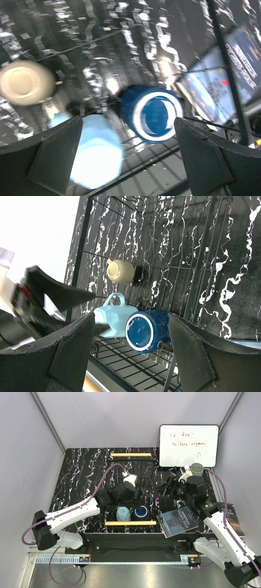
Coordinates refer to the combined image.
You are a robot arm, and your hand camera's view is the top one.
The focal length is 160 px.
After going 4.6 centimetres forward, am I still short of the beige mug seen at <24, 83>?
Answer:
yes
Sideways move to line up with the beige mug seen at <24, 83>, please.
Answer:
left 13.9 centimetres
